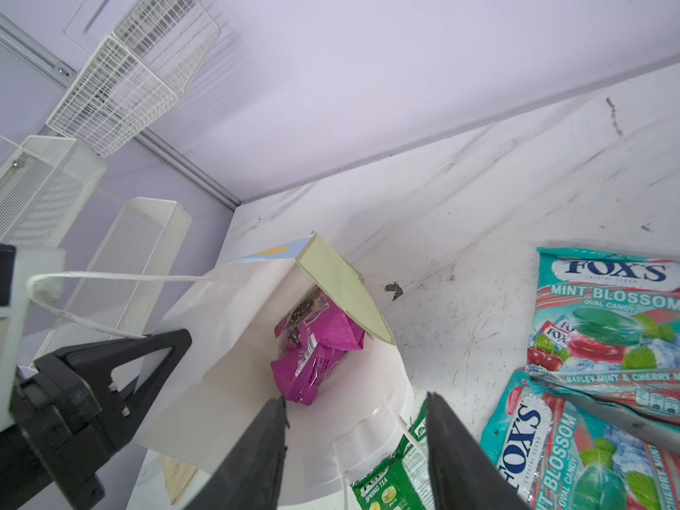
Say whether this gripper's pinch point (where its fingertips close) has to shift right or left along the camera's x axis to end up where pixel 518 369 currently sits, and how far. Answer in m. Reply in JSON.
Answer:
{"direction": "right", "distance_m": 0.198}

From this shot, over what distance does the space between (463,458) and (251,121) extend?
66.7cm

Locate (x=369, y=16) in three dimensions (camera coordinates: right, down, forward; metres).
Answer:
(0.043, -0.323, 0.407)

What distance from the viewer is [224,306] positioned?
281mm

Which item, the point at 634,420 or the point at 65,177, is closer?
the point at 634,420

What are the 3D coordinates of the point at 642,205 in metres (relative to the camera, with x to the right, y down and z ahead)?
(0.351, -0.053, 0.316)

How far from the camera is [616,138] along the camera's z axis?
0.36 meters

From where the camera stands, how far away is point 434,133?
21.59 inches

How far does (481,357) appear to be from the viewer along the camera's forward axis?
343 millimetres

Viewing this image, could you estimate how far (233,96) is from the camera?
22.46 inches

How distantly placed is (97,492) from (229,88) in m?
0.58

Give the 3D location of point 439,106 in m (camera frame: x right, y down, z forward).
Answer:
(0.179, -0.249, 0.500)

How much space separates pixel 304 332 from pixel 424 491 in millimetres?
197

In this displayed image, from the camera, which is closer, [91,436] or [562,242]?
[91,436]

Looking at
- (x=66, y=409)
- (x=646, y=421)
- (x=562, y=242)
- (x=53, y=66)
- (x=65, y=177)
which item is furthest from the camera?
(x=53, y=66)

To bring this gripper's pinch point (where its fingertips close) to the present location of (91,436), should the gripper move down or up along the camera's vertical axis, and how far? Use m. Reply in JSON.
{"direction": "down", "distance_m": 0.048}

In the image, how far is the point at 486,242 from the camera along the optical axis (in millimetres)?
397

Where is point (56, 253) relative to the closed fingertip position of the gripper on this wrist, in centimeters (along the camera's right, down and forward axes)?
(-16.9, -4.9, 7.7)

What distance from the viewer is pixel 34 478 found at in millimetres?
164

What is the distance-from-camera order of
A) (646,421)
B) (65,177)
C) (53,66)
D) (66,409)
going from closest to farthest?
(66,409), (646,421), (65,177), (53,66)

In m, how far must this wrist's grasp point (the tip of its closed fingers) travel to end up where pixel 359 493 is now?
0.32

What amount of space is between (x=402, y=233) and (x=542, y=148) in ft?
0.77

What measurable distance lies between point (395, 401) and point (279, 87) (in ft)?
1.71

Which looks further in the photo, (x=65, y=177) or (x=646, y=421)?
(x=65, y=177)

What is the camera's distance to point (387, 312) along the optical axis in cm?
43.7

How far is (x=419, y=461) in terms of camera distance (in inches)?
12.16

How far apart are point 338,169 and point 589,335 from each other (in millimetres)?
544
